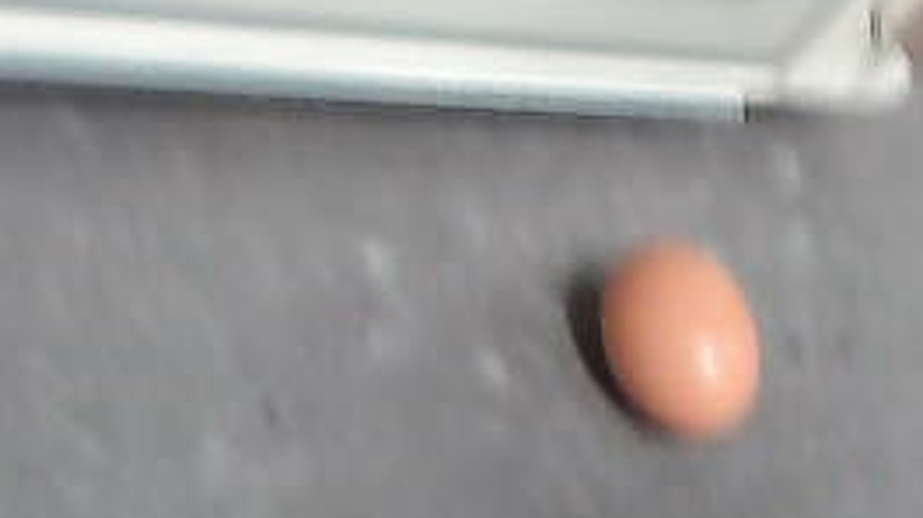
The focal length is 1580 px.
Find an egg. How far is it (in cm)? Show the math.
Position in the image: (680, 334)
Edge pixels: (673, 242), (689, 434)
Size in pixels = √((689 − 673)² + (434 − 242)²) = 193 px
True size ≈ 5.6 cm
Depth = focal length × true size ÷ size in pixels = 1580 × 5.6 ÷ 193 = 45.8 cm
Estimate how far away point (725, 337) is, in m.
0.449
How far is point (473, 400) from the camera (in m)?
0.434
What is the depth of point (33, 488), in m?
0.353
